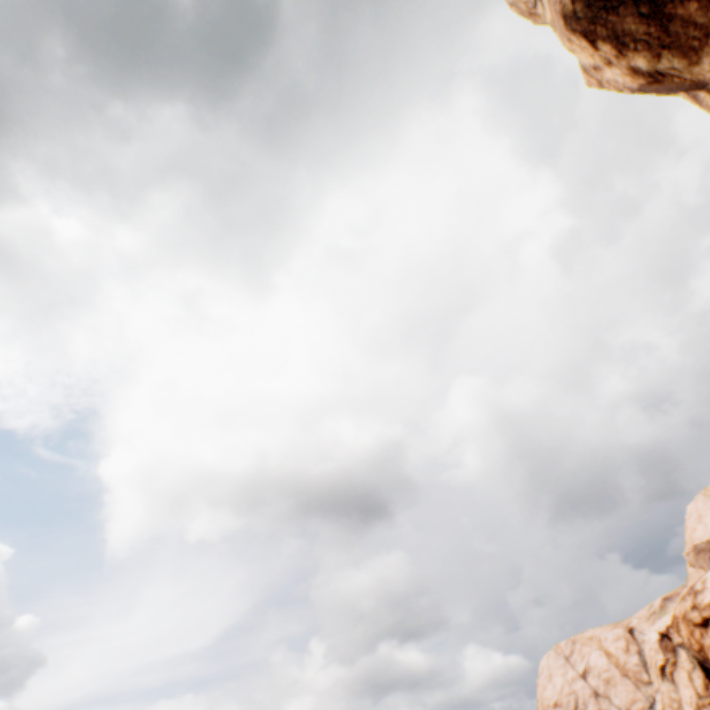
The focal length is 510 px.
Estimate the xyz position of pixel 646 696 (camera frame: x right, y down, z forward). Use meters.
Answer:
(44.29, 52.27, 77.16)

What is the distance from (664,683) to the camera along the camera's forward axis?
6692 centimetres

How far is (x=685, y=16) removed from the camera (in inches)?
252

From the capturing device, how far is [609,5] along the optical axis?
7.04 m

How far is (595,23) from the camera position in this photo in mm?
7246

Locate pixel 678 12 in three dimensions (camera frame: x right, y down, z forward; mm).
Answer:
(3898, -4116, 6441)

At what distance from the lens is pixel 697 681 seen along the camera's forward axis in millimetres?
61972

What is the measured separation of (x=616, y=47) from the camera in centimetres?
717

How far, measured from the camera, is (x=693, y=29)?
638 cm

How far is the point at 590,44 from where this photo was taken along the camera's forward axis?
746 cm

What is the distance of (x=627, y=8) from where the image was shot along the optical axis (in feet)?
22.6
